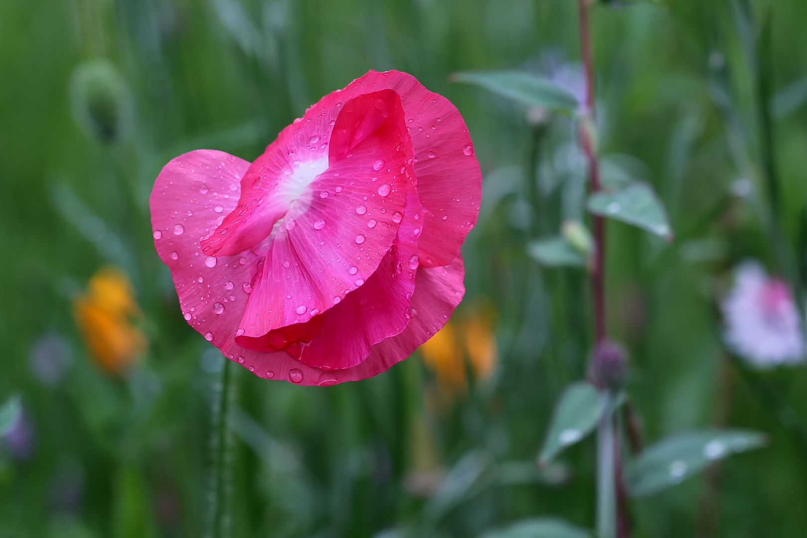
- real length of the yellow flower at x=110, y=320?
a. 0.03 meters
b. 0.05 meters
- a.
- real length of the poppy seed pod at x=101, y=101 in meters?
- 0.02 meters.
- real length of the pink petal at x=336, y=222?
a. 0.18 meters
b. 0.05 meters
c. 0.09 meters
- b.
- depth from camera for the pink poppy flower at x=325, y=233
a. 0.13 meters
b. 0.18 meters
- b.
- Can you tell how far the green leaf at x=685, y=457 is from the camera?
a. 0.22 meters
b. 0.12 meters
c. 0.04 meters
d. 0.07 meters
- a.
- More than 0.023 meters wide: is that true of the pink poppy flower at x=325, y=233?
a. No
b. Yes
- b.
